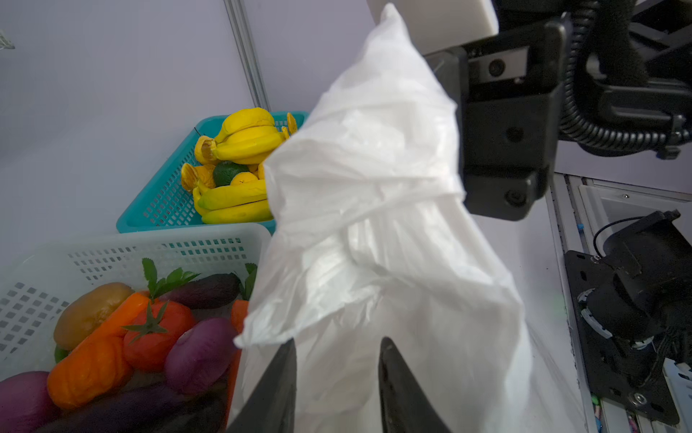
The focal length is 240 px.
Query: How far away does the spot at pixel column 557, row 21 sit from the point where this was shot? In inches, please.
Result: The camera is 3.2 inches from the spot at pixel column 557, row 21.
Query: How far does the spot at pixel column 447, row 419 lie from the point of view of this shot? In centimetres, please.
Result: Depth: 8.1 centimetres.
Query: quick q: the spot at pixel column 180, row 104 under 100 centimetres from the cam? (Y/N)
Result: Y
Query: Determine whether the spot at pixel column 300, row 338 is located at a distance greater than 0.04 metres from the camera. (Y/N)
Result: Y
